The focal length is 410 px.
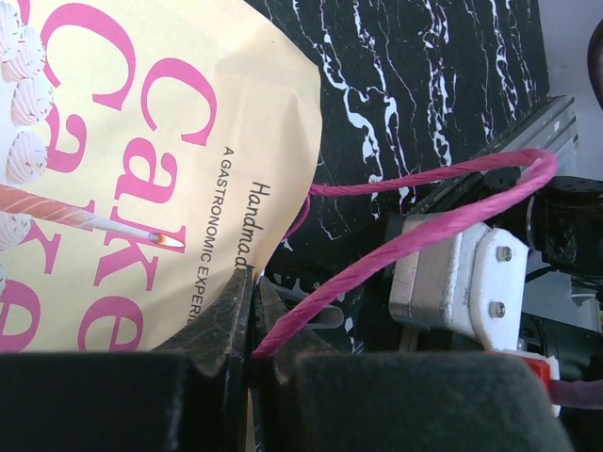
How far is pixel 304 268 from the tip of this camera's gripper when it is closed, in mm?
179

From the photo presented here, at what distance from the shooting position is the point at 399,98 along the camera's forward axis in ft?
1.274

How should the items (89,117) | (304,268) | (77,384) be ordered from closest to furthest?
(77,384) → (89,117) → (304,268)

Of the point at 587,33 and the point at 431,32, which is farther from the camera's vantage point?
the point at 587,33

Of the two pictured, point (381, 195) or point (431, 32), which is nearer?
point (381, 195)

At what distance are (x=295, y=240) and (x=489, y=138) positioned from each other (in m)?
0.311

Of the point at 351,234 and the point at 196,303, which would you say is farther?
the point at 351,234

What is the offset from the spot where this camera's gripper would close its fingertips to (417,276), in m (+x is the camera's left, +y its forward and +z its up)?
(-0.059, 0.003, 0.002)

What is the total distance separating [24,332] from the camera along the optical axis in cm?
13.5

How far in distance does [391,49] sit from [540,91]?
1.032ft

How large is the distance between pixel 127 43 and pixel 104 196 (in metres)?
0.058

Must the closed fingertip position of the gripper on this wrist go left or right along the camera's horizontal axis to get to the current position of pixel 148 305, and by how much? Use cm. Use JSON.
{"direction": "left", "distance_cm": 4.2}

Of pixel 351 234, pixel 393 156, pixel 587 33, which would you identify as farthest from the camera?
pixel 587 33

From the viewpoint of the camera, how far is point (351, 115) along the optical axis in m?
0.349

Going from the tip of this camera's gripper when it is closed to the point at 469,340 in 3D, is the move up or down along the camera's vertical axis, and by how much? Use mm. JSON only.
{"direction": "down", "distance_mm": 18}

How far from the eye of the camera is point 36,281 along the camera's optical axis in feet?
0.452

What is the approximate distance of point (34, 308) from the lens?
0.137 m

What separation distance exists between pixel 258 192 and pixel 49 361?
127 millimetres

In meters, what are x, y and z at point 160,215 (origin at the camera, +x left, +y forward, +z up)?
(0.055, 0.155, 0.004)

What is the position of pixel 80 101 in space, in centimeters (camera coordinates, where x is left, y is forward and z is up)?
(8.0, 14.0, 4.5)

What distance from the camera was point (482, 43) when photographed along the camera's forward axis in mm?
476

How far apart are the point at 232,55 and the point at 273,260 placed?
0.568ft

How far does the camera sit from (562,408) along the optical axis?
0.616ft

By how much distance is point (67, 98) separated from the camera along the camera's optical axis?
5.40 inches

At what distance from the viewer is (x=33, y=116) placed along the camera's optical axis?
0.432 ft

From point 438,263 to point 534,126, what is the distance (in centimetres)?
52.3

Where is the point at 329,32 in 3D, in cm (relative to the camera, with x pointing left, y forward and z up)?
(-2.1, 32.6, 15.3)
